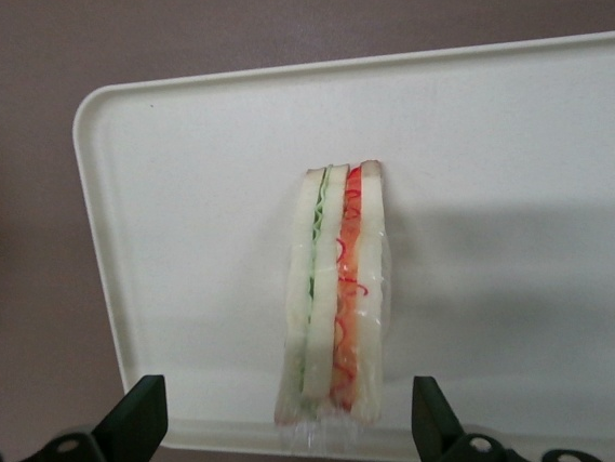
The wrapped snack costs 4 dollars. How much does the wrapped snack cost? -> 4 dollars
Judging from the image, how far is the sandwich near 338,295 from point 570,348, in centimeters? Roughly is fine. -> 17 cm
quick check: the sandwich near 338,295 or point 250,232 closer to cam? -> the sandwich near 338,295
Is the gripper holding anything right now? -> No, the gripper's jaws are open and not holding anything.
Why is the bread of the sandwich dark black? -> The bread isn't black; it is white.
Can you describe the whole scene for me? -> A wrapped sandwich with white bread and layers of red and green filling lies on a pale, round-cornered tray. The tray rests on a plain brownish surface. Two black gripper fingers reach in from the bottom of the view.
